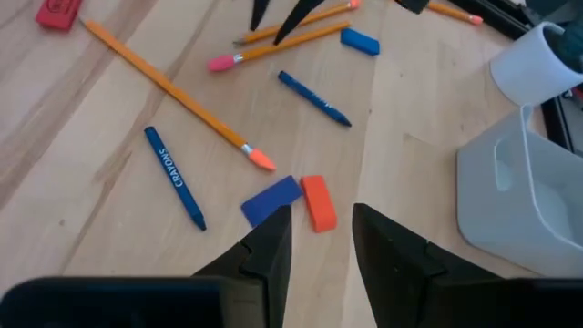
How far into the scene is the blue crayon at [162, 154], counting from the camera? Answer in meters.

0.215 meters.

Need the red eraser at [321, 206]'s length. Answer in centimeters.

4.7 centimeters.

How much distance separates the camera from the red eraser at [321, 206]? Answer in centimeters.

24.6 centimeters.

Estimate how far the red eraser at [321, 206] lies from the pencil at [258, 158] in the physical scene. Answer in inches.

2.6 inches.

